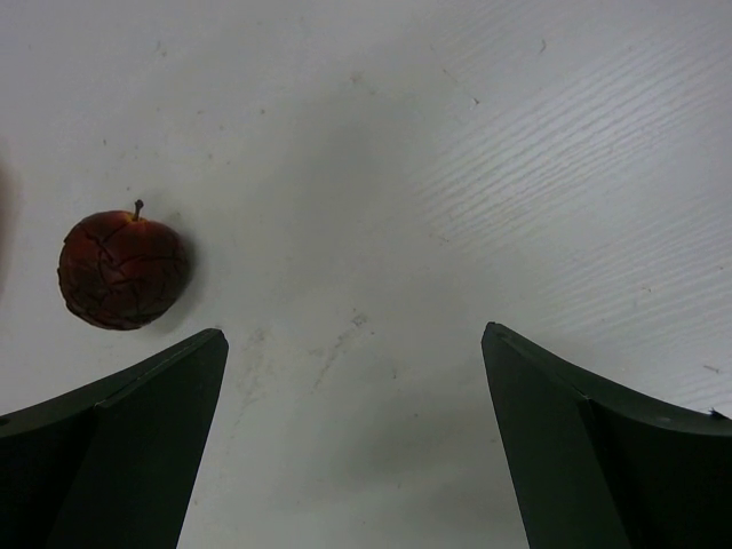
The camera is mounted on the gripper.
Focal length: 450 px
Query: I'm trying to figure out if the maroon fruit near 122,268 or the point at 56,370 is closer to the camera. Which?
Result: The maroon fruit near 122,268.
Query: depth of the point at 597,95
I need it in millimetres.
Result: Maybe 199 millimetres.
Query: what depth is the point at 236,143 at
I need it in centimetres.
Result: The depth is 27.1 centimetres.
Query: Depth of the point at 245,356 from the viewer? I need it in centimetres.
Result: Roughly 27.4 centimetres from the viewpoint.
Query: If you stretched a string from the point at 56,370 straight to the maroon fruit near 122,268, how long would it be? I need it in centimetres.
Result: My estimate is 16.7 centimetres.
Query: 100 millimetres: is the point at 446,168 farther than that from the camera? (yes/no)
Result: Yes.
